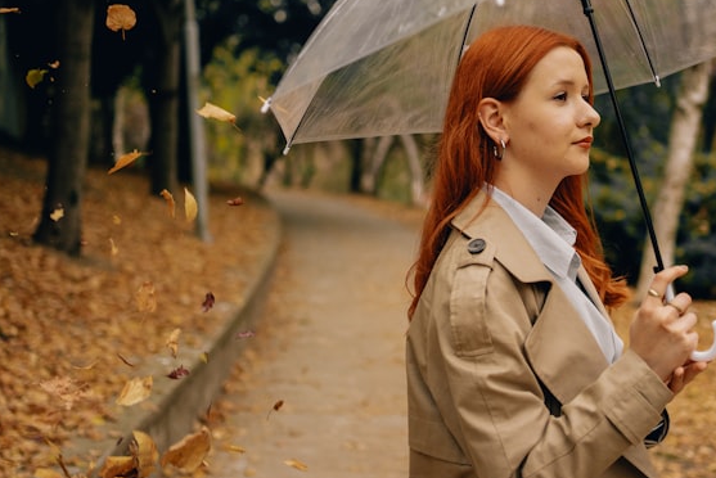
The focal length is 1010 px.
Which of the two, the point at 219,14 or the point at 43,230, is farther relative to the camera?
the point at 219,14

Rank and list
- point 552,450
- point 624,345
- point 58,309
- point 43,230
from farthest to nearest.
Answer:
point 43,230 > point 58,309 > point 624,345 > point 552,450

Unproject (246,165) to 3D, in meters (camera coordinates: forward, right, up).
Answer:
(47.20, -5.18, 3.46)

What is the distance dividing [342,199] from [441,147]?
1132 inches

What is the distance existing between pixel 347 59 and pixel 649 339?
39.3 inches

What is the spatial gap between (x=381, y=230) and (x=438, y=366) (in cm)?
1873

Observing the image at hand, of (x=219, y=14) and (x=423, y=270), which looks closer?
(x=423, y=270)

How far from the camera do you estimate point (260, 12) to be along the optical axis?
63.0ft

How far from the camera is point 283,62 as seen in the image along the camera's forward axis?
20.5 meters

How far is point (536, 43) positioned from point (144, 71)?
1914 cm

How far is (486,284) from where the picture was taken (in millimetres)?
2074

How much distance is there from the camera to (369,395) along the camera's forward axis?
8.43 metres

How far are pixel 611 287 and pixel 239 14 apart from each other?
1746 cm

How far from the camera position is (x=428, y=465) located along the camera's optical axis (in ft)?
7.37

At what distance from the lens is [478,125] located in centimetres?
235

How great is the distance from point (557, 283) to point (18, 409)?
3971mm

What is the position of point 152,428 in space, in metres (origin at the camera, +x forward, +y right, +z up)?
(5.77, -1.13, -1.04)

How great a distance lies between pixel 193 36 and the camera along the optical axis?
13.3 meters

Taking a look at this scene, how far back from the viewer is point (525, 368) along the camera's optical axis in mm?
2040

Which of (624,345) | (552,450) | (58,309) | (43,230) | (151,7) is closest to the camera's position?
(552,450)

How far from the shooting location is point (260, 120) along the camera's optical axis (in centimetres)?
3785

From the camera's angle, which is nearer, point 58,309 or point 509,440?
point 509,440

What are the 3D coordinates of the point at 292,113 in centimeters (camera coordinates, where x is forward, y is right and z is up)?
(289, -19, 36)
